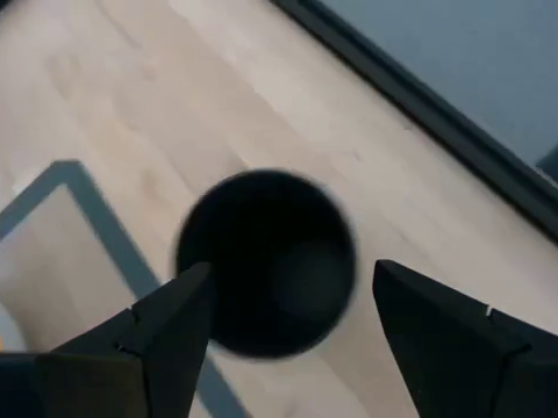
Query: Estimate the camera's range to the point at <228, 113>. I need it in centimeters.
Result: ~32.0 cm
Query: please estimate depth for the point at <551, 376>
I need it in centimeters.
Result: ~5.1 cm
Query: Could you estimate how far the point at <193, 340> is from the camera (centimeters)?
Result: ~8.2 cm
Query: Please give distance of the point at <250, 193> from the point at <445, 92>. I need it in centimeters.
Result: ~19.1 cm
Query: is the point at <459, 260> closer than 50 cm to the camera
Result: Yes
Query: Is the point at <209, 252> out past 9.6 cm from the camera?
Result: Yes
